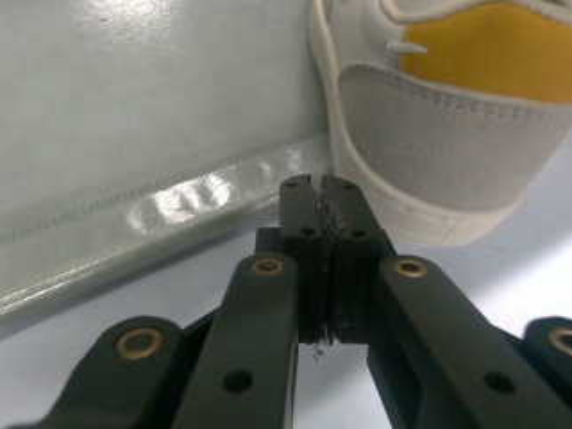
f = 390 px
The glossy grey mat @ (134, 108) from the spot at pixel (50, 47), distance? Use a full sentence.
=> The segment joining the glossy grey mat @ (134, 108) and the spot at pixel (50, 47) has a length of 4.3 cm.
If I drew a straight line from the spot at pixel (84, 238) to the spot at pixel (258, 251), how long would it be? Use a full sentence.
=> The spot at pixel (84, 238) and the spot at pixel (258, 251) are 6.7 cm apart.
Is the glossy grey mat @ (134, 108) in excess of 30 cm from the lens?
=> nope
